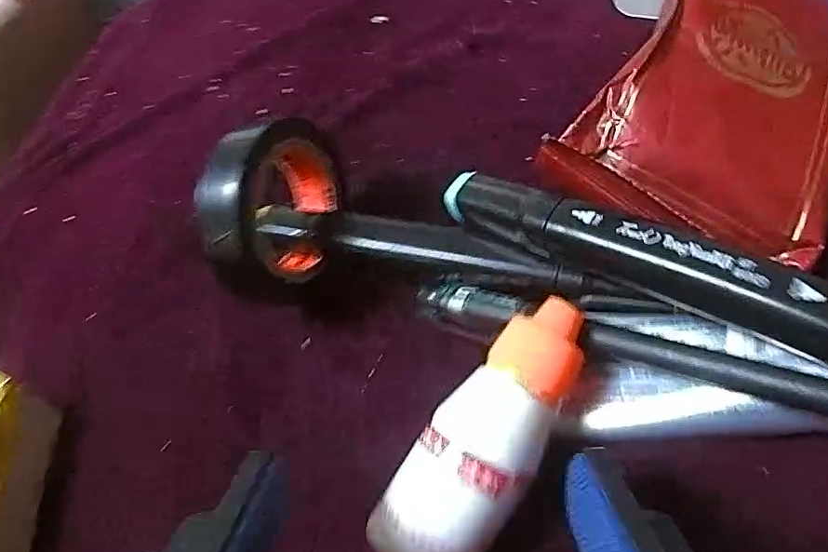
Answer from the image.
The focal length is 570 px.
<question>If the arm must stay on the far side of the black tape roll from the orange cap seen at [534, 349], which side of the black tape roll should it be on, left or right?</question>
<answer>left</answer>
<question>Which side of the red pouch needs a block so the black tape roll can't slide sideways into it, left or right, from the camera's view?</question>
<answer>left</answer>
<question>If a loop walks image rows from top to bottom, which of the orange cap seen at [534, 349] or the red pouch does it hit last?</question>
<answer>the orange cap</answer>
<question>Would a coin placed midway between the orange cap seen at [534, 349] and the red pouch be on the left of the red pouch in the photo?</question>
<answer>yes</answer>
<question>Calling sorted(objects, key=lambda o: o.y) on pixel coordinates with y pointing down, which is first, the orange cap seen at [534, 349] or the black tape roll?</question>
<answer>the black tape roll</answer>
